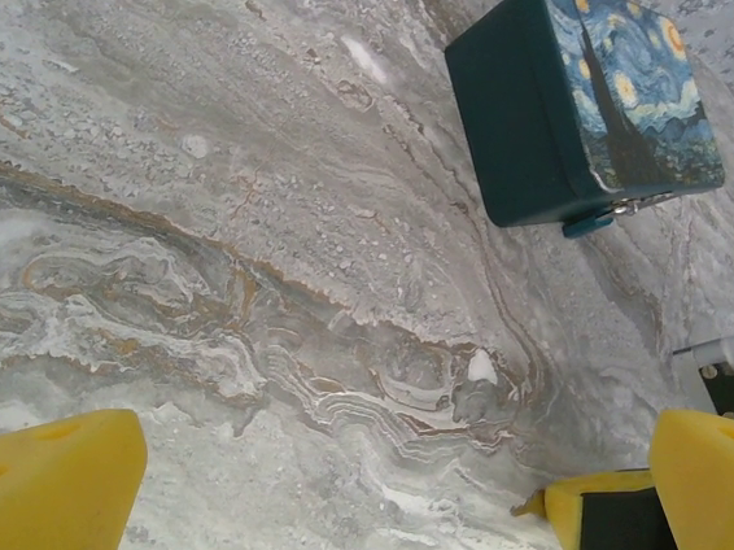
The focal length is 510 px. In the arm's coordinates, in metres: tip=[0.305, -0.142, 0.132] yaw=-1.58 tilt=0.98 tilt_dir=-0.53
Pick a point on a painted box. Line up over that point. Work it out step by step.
Painted box: at (577, 78)
Where the gripper would land: (200, 438)
Error right in the picture ~ 0.145 m
Error up in the picture ~ 0.173 m
Picture right, in the arm's axes = (cos(yaw), sin(yaw)) = (cos(-1.58), sin(-1.58)) = (-0.009, -1.000)
Picture up, in the arm's axes = (-sin(yaw), cos(yaw)) = (1.000, -0.009)
Move = error right * picture right + error up * picture up = 0.145 * (-0.009, -1.000) + 0.173 * (1.000, -0.009) = (0.172, -0.147) m
Goal = tip + move = (0.305, -0.142) + (0.172, -0.147) = (0.477, -0.289) m
Distance to move = sqrt(0.172**2 + (-0.147)**2) = 0.226 m
Lined up before moving (within 0.02 m)? 0.226 >= 0.02, so no
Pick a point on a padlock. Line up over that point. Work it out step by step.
Padlock: at (588, 223)
Where the gripper would land: (200, 438)
Error right in the picture ~ 0.227 m
Error up in the picture ~ 0.132 m
Picture right, in the arm's axes = (cos(yaw), sin(yaw)) = (cos(-1.58), sin(-1.58)) = (-0.009, -1.000)
Picture up, in the arm's axes = (-sin(yaw), cos(yaw)) = (1.000, -0.009)
Move = error right * picture right + error up * picture up = 0.227 * (-0.009, -1.000) + 0.132 * (1.000, -0.009) = (0.130, -0.228) m
Goal = tip + move = (0.305, -0.142) + (0.130, -0.228) = (0.435, -0.370) m
Distance to move = sqrt(0.130**2 + (-0.228)**2) = 0.262 m
Lined up before moving (within 0.02 m)? 0.262 >= 0.02, so no
